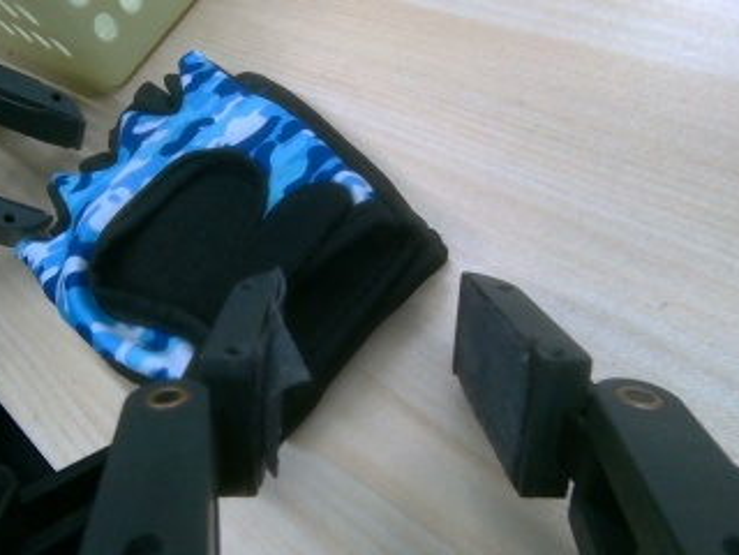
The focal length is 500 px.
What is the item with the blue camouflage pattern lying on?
a light wooden surface
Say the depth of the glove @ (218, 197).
Approx. 13.6 centimetres.
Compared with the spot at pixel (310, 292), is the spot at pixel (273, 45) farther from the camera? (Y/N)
Y.
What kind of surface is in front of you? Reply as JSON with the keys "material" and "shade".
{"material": "wood or wood-effect", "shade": "light"}
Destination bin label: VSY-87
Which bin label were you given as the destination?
VSY-87
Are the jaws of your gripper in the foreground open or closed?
open
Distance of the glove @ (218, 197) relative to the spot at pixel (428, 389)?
Approx. 7.6 centimetres.
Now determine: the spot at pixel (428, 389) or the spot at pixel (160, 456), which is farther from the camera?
The spot at pixel (428, 389).
